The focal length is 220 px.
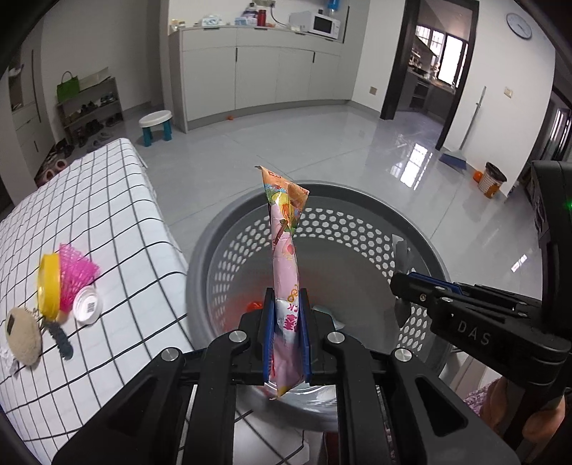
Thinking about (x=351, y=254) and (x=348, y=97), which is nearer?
(x=351, y=254)

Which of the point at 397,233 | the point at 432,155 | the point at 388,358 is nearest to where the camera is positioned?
the point at 388,358

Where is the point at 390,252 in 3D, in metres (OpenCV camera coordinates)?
(0.140, 0.018, 0.272)

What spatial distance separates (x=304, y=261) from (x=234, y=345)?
274mm

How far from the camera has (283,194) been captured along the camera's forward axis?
0.13 m

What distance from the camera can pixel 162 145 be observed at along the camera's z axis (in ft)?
4.20

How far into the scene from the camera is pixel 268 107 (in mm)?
1720

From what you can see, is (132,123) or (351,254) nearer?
(351,254)

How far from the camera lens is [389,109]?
2064 mm

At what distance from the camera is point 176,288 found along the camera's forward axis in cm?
17.9

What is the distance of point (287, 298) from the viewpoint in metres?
0.10

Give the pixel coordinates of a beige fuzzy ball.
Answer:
[23,334]

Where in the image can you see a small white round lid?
[87,304]

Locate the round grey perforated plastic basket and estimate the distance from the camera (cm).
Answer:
(228, 229), 21.7 cm

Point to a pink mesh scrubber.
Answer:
[68,275]

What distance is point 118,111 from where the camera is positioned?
1.71 m

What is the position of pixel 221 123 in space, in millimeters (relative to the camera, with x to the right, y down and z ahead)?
(-520, -938, 1539)

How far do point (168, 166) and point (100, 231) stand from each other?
1081 mm

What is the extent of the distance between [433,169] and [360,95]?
144.0 cm

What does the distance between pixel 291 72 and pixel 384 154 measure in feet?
3.68

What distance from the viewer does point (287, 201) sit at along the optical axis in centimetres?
12.6

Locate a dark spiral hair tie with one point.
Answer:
(59, 338)
